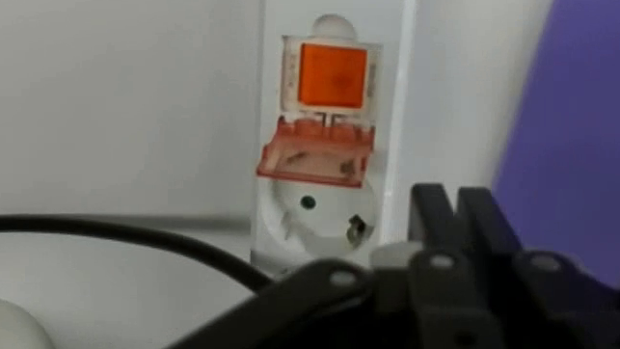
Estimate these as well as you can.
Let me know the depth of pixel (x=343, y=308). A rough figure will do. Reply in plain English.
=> Roughly 115 mm.
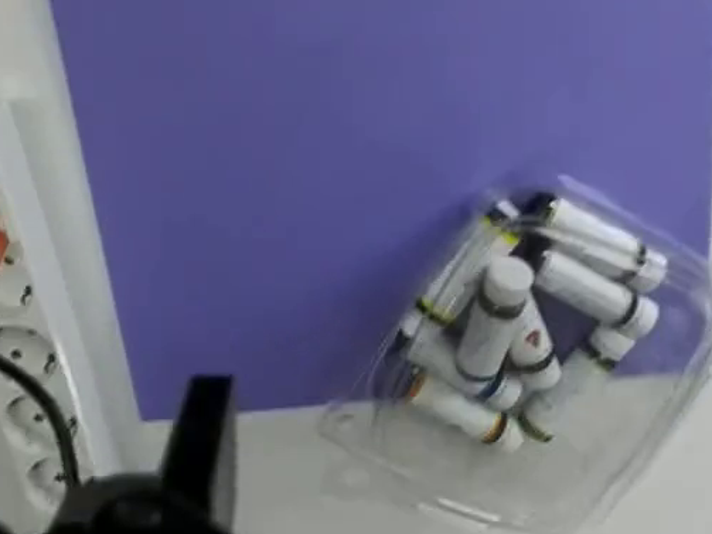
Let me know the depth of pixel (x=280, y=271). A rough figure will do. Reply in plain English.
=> Roughly 567 mm.
